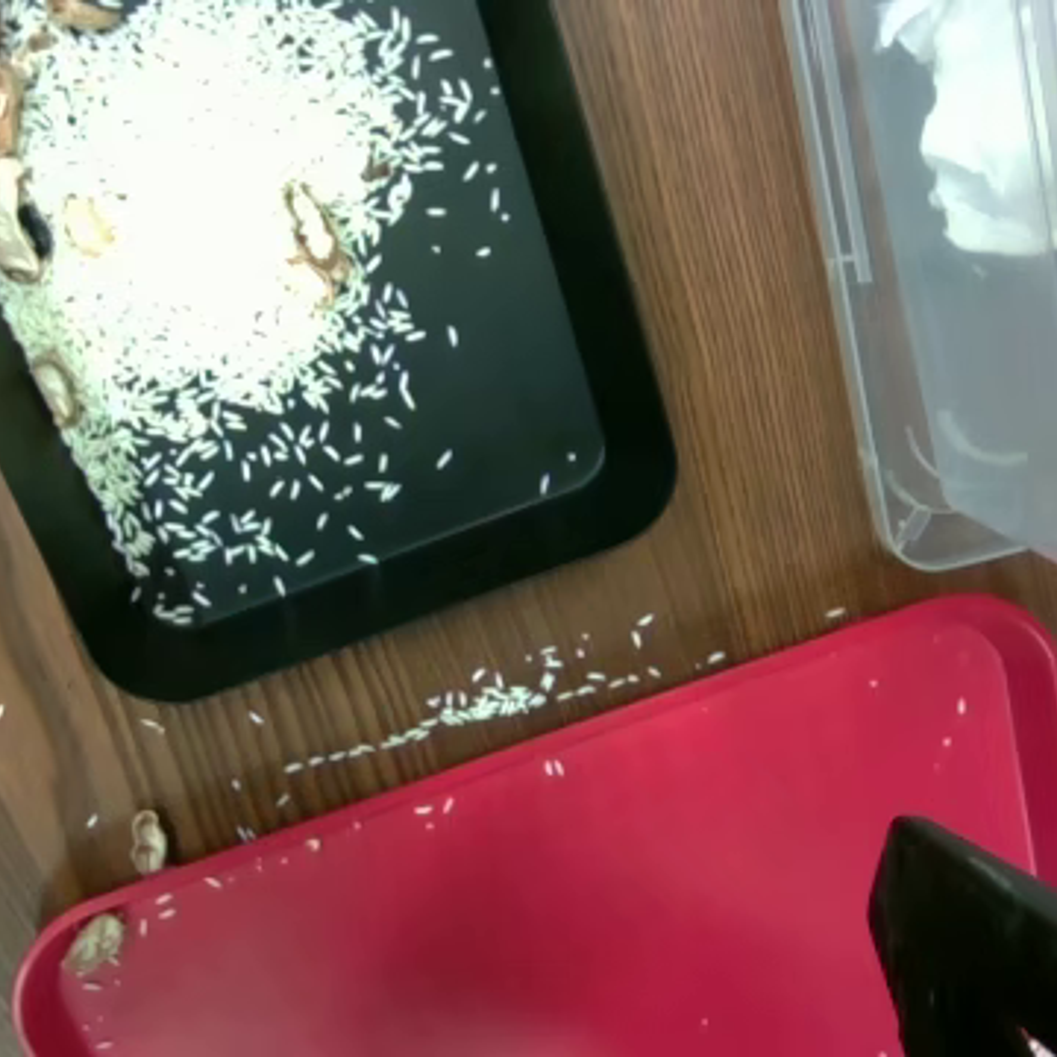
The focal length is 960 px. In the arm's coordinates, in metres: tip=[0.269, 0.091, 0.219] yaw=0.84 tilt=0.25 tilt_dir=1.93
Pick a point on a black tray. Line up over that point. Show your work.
Black tray: at (538, 397)
Where the gripper would land: (336, 471)
Gap right in the picture ≈ 0.068 m
Gap up in the picture ≈ 0.025 m
Picture right, in the arm's axes = (cos(yaw), sin(yaw)) = (cos(0.84), sin(0.84)) = (0.667, 0.745)
Picture up, in the arm's axes = (-sin(yaw), cos(yaw)) = (-0.745, 0.667)
Move = gap right × picture right + gap up × picture up = 0.068 × (0.667, 0.745) + 0.025 × (-0.745, 0.667) = (0.027, 0.067) m
Target = tip + move = (0.269, 0.091) + (0.027, 0.067) = (0.296, 0.158) m
Distance to move = √(0.027² + 0.067²) = 0.072 m
Lined up before moving (within 0.02 m)? 0.072 ≥ 0.02, so no
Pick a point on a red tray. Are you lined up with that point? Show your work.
Red tray: at (588, 896)
Where the gripper would land: (336, 471)
Gap right in the picture ≈ 0.097 m
Gap up in the picture ≈ -0.170 m
Picture right, in the arm's axes = (cos(yaw), sin(yaw)) = (cos(0.84), sin(0.84)) = (0.667, 0.745)
Picture up, in the arm's axes = (-sin(yaw), cos(yaw)) = (-0.745, 0.667)
Move = gap right × picture right + gap up × picture up = 0.097 × (0.667, 0.745) + (-0.170) × (-0.745, 0.667) = (0.191, -0.041) m
Target = tip + move = (0.269, 0.091) + (0.191, -0.041) = (0.460, 0.050) m
Distance to move = √(0.191² + (-0.041)²) = 0.195 m
Lined up (within 0.02 m)? 0.195 ≥ 0.02, so no
